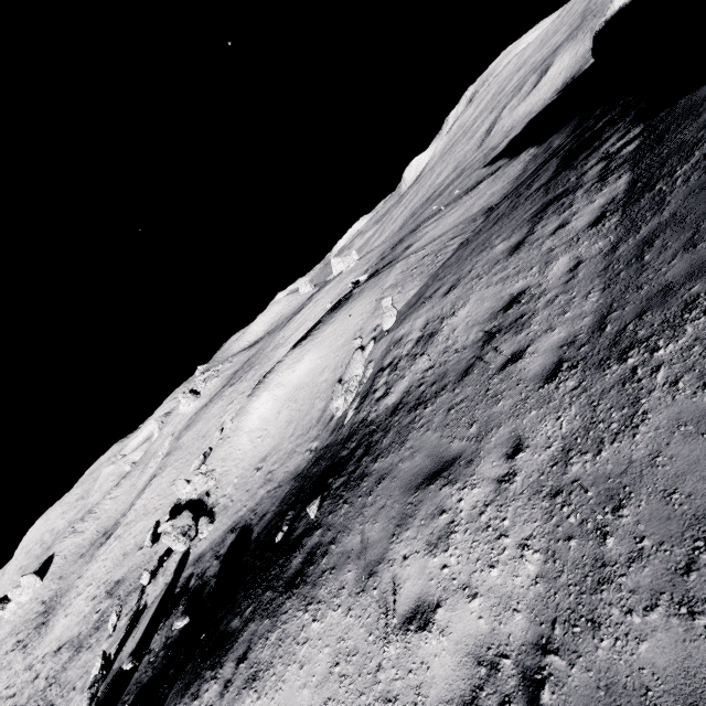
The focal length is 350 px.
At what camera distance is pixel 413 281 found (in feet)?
50.4

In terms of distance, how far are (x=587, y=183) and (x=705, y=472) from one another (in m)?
8.40

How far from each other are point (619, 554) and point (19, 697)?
4329 cm

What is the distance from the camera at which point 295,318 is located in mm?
40812

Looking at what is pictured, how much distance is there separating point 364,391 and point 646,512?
8.38 meters

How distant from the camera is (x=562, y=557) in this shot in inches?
133

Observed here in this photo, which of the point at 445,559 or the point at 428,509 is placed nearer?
the point at 445,559

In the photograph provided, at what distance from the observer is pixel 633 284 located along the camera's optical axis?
4.94 m

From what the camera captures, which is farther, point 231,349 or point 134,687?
point 231,349

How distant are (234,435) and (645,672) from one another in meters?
19.8

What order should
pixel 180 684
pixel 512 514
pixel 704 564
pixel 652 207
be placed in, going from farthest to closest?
1. pixel 180 684
2. pixel 652 207
3. pixel 512 514
4. pixel 704 564

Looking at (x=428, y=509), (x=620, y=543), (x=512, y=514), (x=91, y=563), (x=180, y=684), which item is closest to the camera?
(x=620, y=543)

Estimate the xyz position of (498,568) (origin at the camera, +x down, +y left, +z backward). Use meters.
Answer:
(2.32, -1.56, -3.80)

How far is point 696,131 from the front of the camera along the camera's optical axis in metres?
6.09

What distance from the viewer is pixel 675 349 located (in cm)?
367

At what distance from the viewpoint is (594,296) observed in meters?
5.59

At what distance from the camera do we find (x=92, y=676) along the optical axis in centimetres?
1416

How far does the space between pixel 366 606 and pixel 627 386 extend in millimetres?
4277

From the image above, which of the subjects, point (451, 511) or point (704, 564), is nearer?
point (704, 564)

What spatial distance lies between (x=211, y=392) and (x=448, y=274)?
50.5m

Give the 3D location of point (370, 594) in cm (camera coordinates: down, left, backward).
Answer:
(334, -24, -489)

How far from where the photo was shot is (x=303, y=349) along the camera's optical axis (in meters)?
21.0

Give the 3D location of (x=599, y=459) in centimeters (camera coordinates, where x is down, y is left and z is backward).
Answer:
(110, -255, -366)
